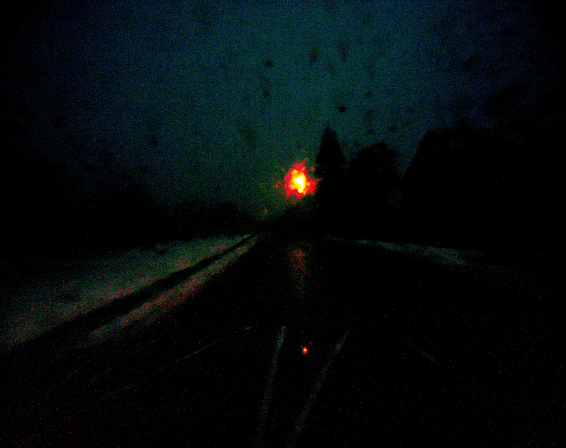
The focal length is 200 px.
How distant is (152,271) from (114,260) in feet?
41.5

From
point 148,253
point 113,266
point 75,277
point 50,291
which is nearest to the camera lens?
point 50,291

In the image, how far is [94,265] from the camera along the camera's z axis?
526 inches

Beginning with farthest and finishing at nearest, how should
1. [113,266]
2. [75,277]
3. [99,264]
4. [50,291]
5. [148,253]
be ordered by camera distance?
[148,253] > [99,264] > [113,266] > [75,277] > [50,291]

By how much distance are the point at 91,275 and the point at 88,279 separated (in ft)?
7.11

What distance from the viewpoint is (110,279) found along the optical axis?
6397 mm

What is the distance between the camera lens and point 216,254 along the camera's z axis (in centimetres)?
1087

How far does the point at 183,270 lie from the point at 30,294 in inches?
172

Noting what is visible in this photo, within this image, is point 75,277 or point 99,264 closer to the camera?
point 75,277

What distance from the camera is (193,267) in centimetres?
773

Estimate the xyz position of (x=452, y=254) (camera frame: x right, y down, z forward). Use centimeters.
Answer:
(693, 115, 819)

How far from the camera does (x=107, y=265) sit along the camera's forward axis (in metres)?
12.7

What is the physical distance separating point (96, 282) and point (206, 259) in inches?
153

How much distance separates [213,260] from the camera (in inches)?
366

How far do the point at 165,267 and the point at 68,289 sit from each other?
248 cm

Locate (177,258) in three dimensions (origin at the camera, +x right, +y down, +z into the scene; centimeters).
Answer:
(-578, 172, 1079)

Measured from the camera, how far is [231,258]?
9302 mm

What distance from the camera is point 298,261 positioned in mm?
8878

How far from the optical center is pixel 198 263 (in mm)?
8497

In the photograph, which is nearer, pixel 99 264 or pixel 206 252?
pixel 206 252

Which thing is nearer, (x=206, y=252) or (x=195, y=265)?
(x=195, y=265)

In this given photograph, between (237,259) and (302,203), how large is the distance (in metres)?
44.5

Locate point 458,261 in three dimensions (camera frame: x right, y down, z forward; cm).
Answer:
(592, 119, 674)
